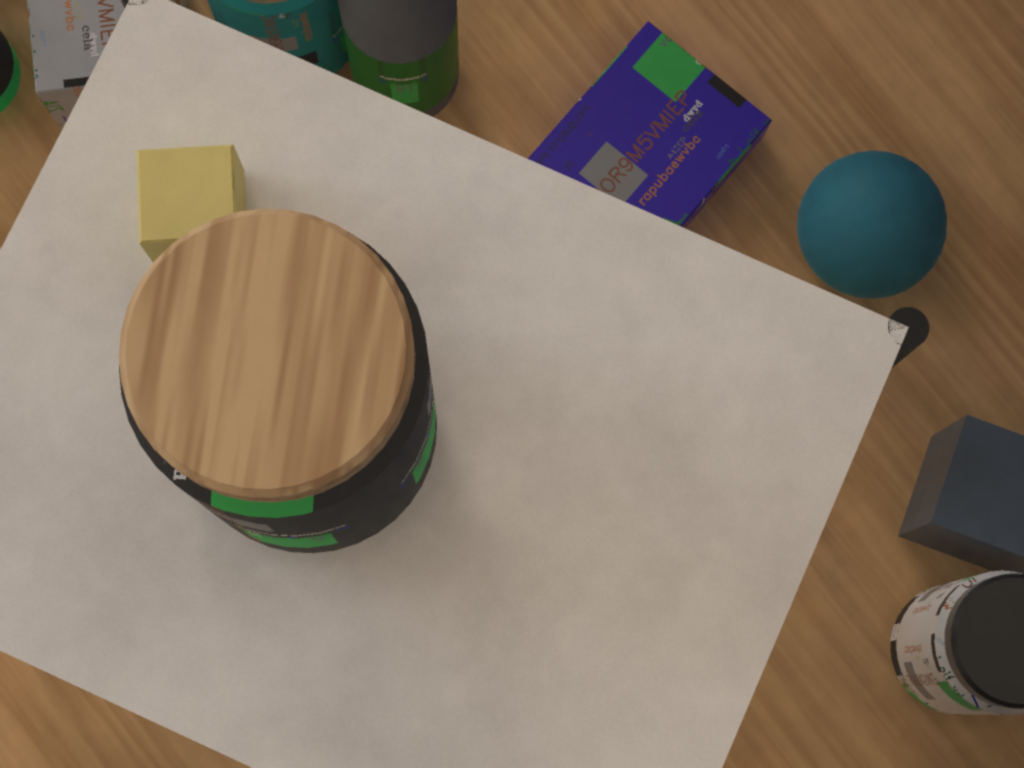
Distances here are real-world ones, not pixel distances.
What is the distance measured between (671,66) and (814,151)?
8.7 cm

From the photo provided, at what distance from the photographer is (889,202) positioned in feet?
2.86

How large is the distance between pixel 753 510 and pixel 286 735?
0.17 meters

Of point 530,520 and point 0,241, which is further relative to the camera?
point 0,241

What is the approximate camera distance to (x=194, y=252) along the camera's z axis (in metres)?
0.49

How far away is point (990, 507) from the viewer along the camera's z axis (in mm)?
853

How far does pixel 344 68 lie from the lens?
95.4 centimetres

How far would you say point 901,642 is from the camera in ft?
2.89

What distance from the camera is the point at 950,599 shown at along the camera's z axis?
81.7 cm

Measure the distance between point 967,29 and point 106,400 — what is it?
1.750 feet

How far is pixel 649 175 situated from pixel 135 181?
1.124ft

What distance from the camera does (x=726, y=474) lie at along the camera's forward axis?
0.62 meters

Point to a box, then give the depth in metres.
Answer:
(655, 130), 0.922 metres

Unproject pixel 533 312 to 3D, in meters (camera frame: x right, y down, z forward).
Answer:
(0.007, -0.024, 0.633)

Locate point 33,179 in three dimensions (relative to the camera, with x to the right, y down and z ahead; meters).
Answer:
(-0.239, -0.102, 0.941)

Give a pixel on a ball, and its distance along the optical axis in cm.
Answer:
(872, 224), 87.3 cm

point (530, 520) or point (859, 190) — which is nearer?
point (530, 520)

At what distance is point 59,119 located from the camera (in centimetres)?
89.2

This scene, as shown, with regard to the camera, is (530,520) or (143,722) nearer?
(530,520)
